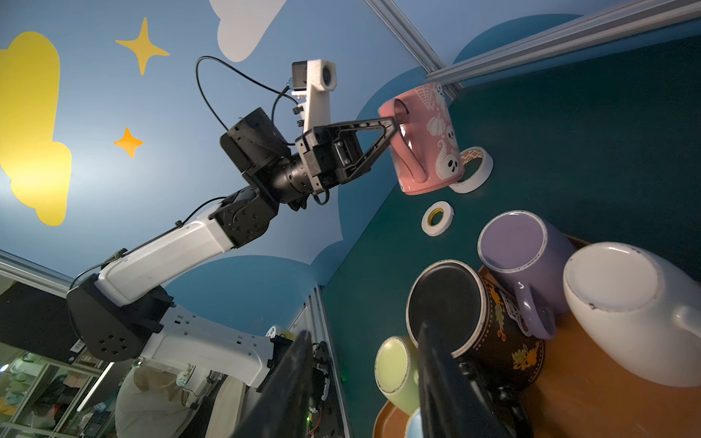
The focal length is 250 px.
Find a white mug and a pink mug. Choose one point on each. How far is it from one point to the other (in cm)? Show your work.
White mug: at (634, 298), depth ≈ 16.8 cm
Pink mug: at (424, 149), depth ≈ 28.2 cm
Gap across the image ≈ 16.2 cm
Depth gap = 28.2 - 16.8 = 11.4 cm
Distance = √(gap across the image² + depth gap²) = √(16.2² + 11.4²) = 19.8 cm
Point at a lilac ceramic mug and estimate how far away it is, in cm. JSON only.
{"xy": [524, 250], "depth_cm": 25.9}
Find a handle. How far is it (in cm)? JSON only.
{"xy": [539, 315], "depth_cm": 24.7}
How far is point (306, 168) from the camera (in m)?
0.285
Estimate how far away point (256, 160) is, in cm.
31.8
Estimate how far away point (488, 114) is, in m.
0.569
